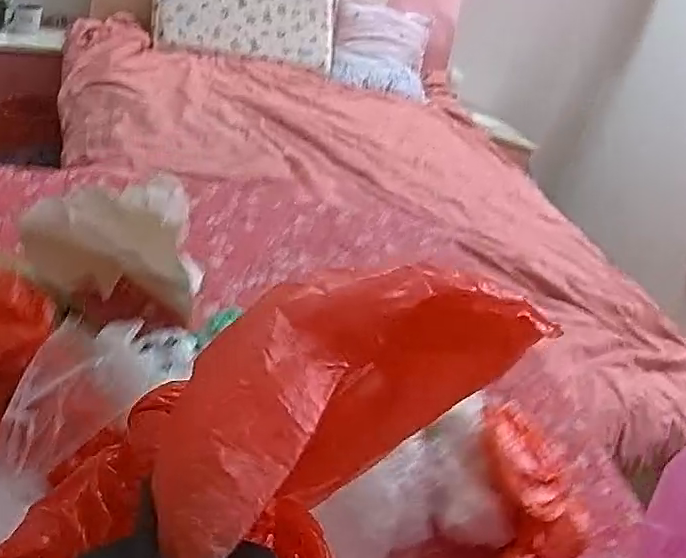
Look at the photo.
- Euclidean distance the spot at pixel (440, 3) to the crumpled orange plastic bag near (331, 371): 2.79 m
